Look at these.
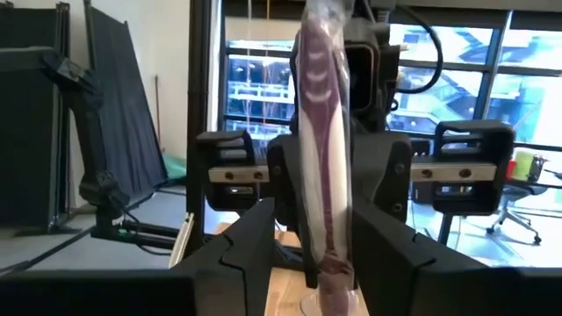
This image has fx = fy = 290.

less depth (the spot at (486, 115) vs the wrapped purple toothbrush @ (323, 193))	The wrapped purple toothbrush @ (323, 193).
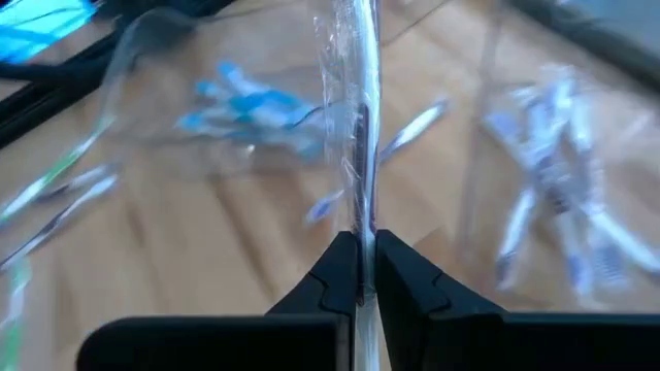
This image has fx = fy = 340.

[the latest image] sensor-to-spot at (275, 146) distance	38 cm.
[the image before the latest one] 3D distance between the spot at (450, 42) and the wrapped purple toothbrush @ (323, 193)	390 cm.
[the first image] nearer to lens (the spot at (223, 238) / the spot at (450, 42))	The spot at (223, 238).
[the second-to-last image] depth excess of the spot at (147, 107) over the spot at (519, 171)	103 cm.
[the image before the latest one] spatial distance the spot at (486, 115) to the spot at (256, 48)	288 cm.
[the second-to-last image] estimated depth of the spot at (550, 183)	202 cm.
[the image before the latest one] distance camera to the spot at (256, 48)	344 cm.
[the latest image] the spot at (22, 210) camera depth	42 cm.
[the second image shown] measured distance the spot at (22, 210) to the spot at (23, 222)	2 cm.
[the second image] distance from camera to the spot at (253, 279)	32 cm.
